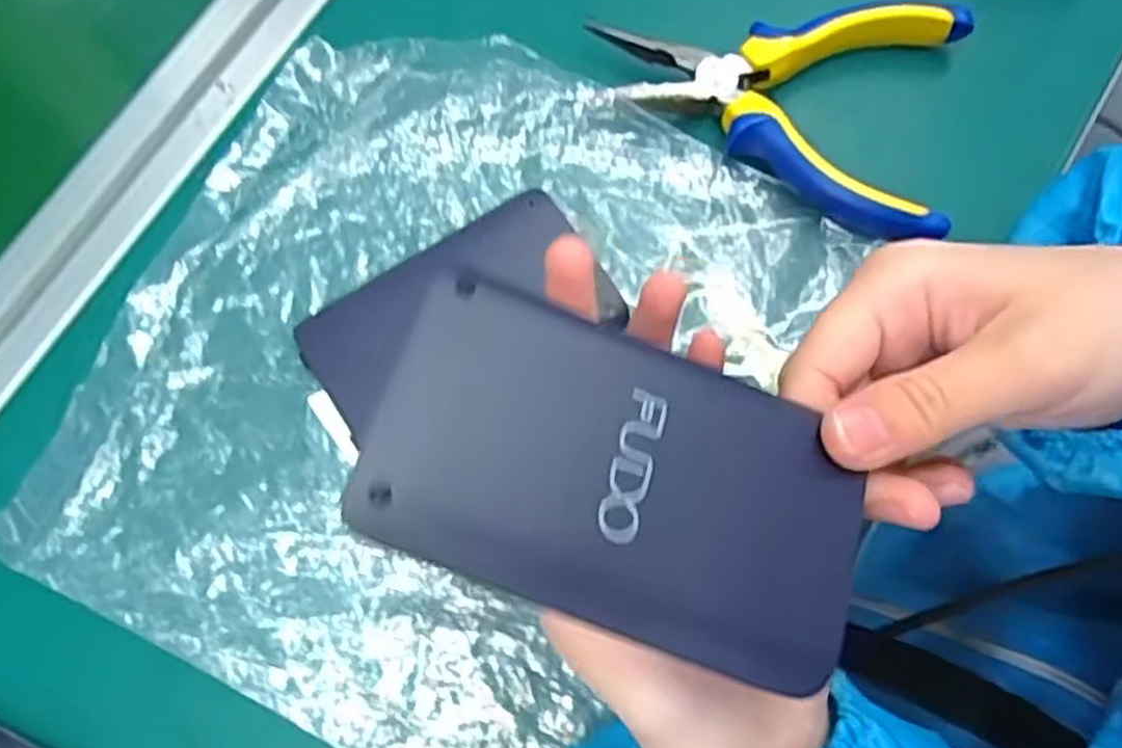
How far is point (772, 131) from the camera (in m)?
0.309
